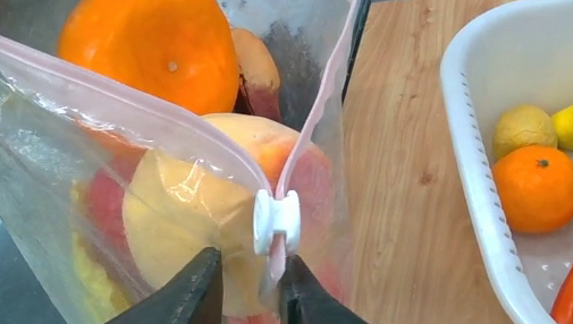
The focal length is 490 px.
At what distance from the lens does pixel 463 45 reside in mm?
416

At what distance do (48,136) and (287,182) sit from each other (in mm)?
83

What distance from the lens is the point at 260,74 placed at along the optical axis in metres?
0.24

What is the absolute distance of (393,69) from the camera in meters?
0.66

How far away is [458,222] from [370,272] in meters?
0.10

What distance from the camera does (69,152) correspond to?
160 millimetres

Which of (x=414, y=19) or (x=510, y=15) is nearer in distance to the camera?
(x=510, y=15)

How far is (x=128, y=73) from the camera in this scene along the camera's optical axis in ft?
0.63

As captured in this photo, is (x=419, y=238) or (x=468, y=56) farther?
(x=419, y=238)

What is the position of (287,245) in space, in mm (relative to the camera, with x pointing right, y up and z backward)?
(0, -22, -128)

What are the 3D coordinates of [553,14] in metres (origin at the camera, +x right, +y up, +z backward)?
(0.229, 0.126, -0.435)

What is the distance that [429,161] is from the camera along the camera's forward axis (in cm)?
53.7

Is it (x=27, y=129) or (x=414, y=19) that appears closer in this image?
(x=27, y=129)

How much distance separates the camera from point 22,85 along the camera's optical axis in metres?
0.15

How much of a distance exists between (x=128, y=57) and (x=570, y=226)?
40.9cm

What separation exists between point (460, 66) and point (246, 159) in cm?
31.6

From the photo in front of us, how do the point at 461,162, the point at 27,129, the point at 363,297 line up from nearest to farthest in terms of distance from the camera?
the point at 27,129 < the point at 461,162 < the point at 363,297

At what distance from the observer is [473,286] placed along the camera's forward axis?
1.412ft

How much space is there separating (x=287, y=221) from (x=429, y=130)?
47.2 centimetres

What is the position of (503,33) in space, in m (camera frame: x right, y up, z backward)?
(0.188, 0.111, -0.439)

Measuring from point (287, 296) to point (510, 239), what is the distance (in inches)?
9.04

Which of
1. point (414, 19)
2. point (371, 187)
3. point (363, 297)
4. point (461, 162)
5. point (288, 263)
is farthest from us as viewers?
point (414, 19)

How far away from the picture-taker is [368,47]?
0.71 meters
